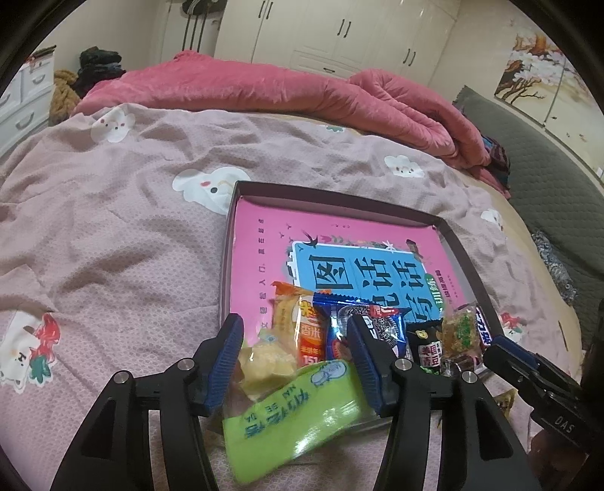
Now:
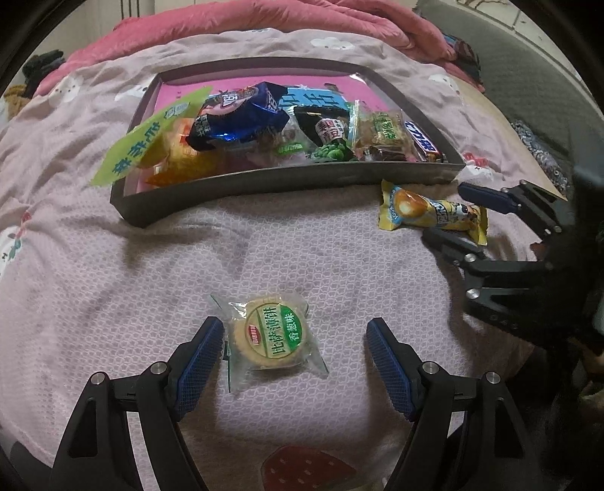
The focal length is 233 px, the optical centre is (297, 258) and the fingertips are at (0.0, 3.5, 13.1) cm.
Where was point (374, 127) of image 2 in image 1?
[456, 332]
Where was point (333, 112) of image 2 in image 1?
[433, 326]
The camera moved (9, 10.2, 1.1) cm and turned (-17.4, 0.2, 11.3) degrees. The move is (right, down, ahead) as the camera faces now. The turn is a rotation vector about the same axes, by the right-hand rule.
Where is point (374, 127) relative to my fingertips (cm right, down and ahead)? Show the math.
Same point in image 1: (456, 332)
Lens distortion: too large to triangulate
Depth by eye ~ 17.4 cm
Right of the camera ~ 6.8 cm
Down from the camera ~ -11.6 cm
From the fingertips = (right, down, depth) - fingertips = (6.8, -11.6, 17.4) - (0.0, 3.5, 13.1) = (6.8, -15.1, 4.3) cm
Would closing now pinch that exact spot? no
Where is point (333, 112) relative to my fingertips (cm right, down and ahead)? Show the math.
Same point in image 1: (433, 326)
Lens distortion: too large to triangulate
Depth by eye ~ 16.4 cm
Right of the camera ~ 3.0 cm
Down from the camera ~ -12.1 cm
From the fingertips = (right, down, depth) - fingertips = (3.0, -12.1, 16.4) - (0.0, 3.5, 13.1) = (3.0, -15.6, 3.3) cm
Would closing now pinch that exact spot? no
